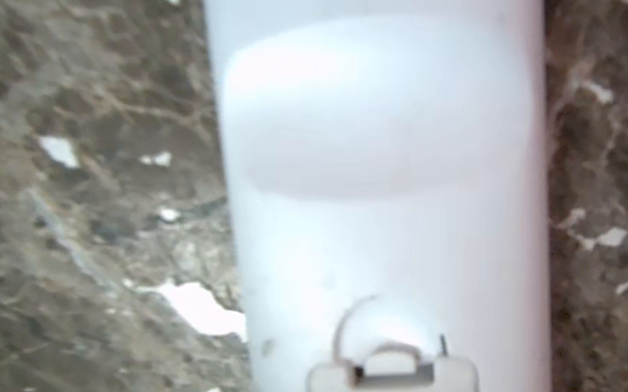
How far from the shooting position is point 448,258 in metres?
0.064

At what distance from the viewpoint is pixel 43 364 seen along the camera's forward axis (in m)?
0.109

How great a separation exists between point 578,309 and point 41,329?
0.104m

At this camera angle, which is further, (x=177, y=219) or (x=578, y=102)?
(x=177, y=219)

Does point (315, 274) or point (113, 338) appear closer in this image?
point (315, 274)

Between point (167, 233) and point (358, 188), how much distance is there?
0.153 feet

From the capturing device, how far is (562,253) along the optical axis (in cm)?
7.7

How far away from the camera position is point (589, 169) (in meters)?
0.076

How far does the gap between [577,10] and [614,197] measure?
3.0 centimetres

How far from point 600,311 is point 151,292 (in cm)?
8.5

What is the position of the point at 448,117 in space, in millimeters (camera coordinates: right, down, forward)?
(18, -10, 65)

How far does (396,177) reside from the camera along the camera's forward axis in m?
0.066

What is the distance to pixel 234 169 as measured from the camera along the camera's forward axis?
7.5 cm

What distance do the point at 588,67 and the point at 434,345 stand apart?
0.173 feet

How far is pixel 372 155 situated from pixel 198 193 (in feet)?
0.138

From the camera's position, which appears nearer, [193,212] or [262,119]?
[262,119]

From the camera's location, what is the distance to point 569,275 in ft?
0.252

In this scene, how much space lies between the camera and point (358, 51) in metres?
0.069

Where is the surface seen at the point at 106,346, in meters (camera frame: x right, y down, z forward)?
(-0.039, 0.029, 0.105)

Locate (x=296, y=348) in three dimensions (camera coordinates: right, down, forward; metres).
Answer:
(-0.002, 0.021, 0.069)

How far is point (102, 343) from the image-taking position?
0.105 meters
